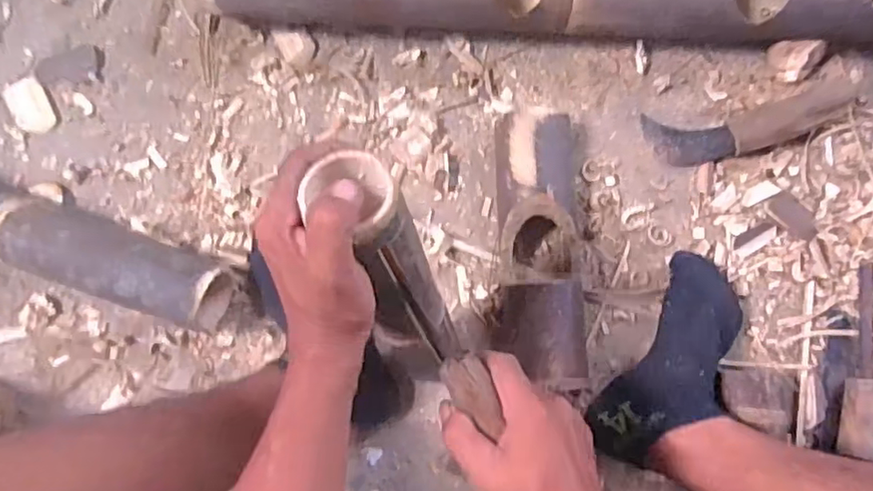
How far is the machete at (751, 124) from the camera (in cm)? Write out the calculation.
Edges: (643, 137), (858, 95)
Actual span ≈ 23.0 cm
Span in pixels = sqrt((858 - 643)^2 + (137 - 95)^2) = 219 px
Focal length ≈ 620 px
Distance = focal length * actual span / span in pixels = 620 * 23.0 / 219 = 65.1 cm
